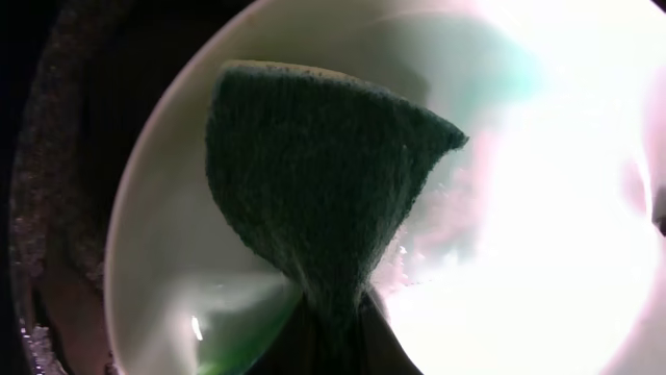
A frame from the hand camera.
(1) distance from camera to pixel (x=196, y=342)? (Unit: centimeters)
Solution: Around 10.4 centimeters.
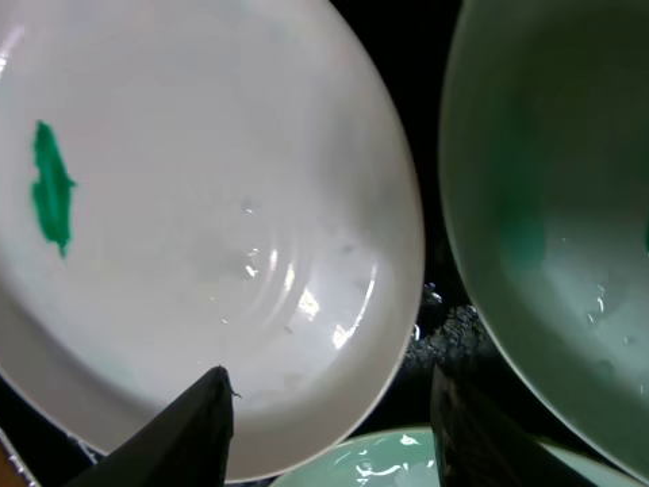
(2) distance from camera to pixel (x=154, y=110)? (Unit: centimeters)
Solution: Around 14.0 centimeters.
